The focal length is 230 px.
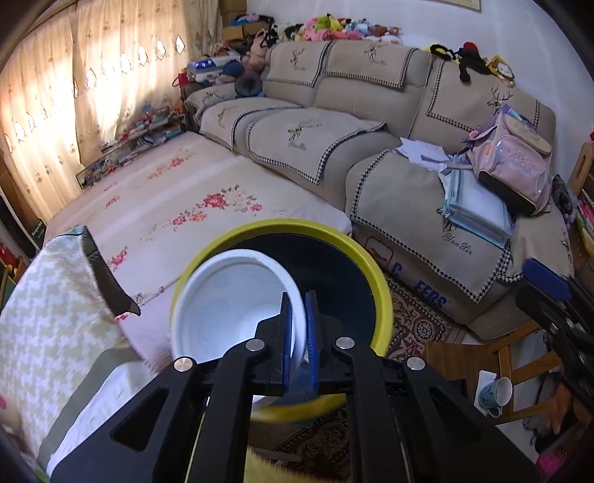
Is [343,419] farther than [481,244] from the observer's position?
Yes

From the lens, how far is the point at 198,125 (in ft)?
5.575

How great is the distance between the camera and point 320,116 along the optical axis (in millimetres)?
1088

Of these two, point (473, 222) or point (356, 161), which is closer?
point (473, 222)

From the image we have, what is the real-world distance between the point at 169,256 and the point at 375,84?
55.56 inches

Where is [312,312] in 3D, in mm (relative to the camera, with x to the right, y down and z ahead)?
(8, 30, 99)

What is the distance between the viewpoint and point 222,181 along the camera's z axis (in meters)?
1.230

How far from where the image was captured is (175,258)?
86.9cm

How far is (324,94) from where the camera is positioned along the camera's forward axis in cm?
128.8

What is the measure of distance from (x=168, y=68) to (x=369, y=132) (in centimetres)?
228.4

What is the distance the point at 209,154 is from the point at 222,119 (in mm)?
282

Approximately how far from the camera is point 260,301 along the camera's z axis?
0.145 metres

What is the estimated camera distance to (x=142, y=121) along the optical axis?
67.29 inches

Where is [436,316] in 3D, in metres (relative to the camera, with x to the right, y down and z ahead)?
(0.610, 0.308, 0.813)

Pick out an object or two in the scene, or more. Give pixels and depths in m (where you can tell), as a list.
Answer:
- mug [496, 396]
- pink backpack [516, 160]
- white paper bowl [230, 305]: 0.146 m
- flowered mat [193, 201]: 1.128 m

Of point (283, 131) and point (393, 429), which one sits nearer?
point (393, 429)

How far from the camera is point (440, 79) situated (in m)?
0.772

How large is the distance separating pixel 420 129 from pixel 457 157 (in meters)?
0.363
